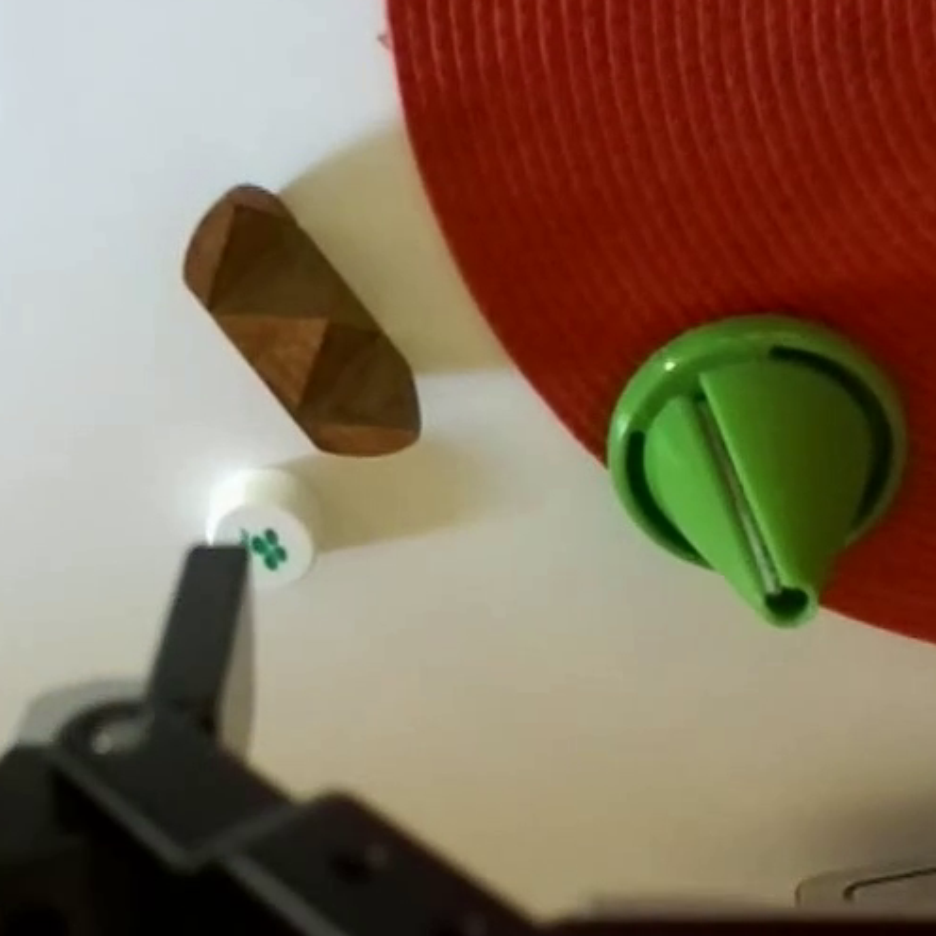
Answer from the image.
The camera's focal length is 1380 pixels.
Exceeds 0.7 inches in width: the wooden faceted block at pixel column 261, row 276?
Yes
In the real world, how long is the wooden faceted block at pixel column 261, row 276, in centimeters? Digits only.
7.3
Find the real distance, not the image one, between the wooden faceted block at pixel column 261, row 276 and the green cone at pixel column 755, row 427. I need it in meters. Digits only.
0.118
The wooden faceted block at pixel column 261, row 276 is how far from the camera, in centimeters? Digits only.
32.6
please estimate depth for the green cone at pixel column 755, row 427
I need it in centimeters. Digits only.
30.6
